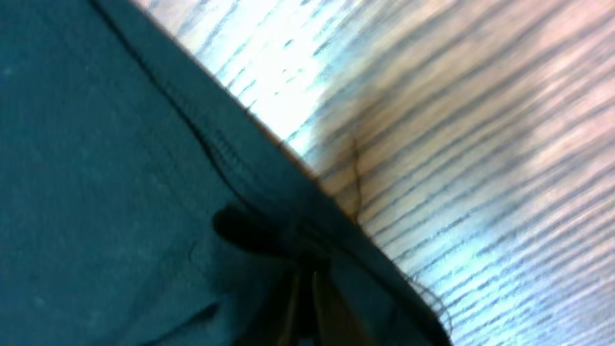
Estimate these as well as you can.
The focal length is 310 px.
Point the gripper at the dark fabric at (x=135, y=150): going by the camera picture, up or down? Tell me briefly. In the picture, up.
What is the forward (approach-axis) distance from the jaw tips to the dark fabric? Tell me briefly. 1.5 inches forward.
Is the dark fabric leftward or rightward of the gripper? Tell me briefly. Left, as far as I can tell.
